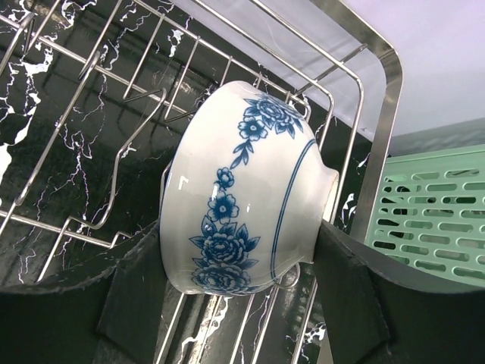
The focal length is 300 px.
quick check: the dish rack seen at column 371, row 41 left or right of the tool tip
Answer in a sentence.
To bring the tool in line with the dish rack seen at column 371, row 41, nudge it right.
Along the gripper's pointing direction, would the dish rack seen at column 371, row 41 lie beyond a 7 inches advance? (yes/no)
no
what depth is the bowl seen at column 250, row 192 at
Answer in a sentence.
Measured from the camera, the bowl is 4.4 inches away.
